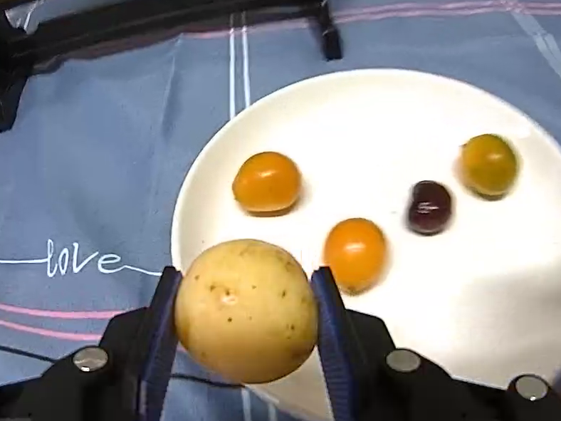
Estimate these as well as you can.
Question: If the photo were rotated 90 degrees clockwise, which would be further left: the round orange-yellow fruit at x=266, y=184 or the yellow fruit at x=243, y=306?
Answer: the yellow fruit

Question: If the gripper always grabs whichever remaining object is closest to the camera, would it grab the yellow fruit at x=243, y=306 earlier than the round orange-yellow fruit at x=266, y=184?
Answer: yes

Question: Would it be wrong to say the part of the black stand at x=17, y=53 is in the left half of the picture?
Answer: no

